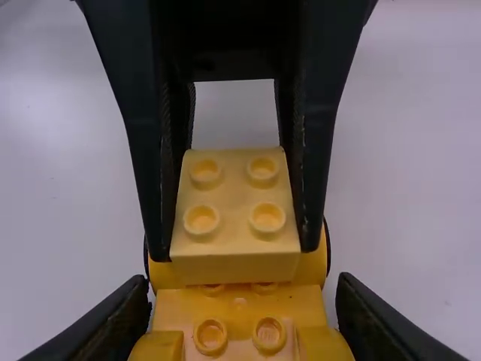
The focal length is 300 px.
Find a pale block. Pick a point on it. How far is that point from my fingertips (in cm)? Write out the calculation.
Where the fingertips would meet: pixel (243, 292), depth ≈ 9.5 cm
Pale block: pixel (234, 203), depth ≈ 8.3 cm
Forward = object depth − fingertip depth = 8.3 − 9.5 = -1.2 cm
Right of the fingertips ≈ -0.3 cm
Down from the fingertips ≈ -2.9 cm
Distance = √(forward² + right² + down²) = √((-1.2)² + (-0.3)² + (-2.9)²) = 3.2 cm
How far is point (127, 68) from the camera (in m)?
0.066
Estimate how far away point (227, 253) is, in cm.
7.4
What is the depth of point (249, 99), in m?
0.191
